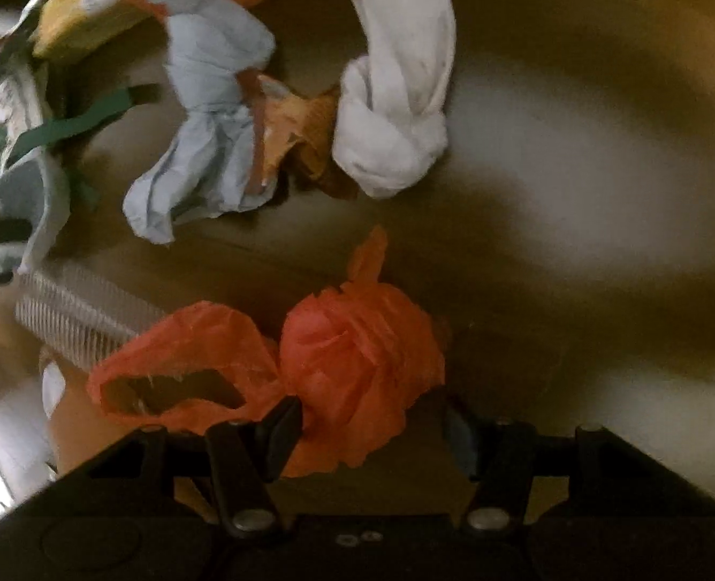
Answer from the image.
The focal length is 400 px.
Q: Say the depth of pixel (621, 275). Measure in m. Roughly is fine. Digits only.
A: 0.15
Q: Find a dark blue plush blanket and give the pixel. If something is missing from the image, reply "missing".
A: missing
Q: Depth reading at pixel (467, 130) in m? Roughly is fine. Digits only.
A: 0.15
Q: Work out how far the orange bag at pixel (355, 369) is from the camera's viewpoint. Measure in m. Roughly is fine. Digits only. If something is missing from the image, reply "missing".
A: 0.14
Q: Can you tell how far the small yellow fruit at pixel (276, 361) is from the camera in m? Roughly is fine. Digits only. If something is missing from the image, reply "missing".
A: missing
